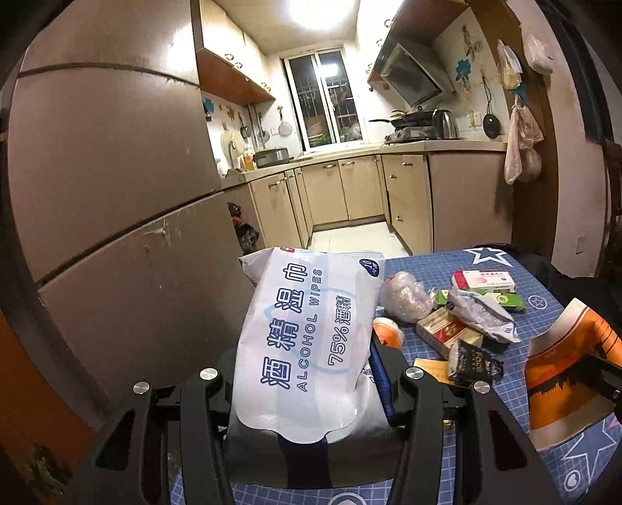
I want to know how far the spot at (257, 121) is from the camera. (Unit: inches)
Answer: It's 94.8 in away.
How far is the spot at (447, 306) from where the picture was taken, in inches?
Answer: I'd estimate 11.1 in.
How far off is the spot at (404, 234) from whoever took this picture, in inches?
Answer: Approximately 64.4 in.
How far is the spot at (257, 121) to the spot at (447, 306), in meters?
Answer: Best guess: 2.859 m.
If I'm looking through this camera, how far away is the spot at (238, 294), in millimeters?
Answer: 671 mm, roughly.
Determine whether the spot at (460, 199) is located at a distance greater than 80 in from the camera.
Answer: No.
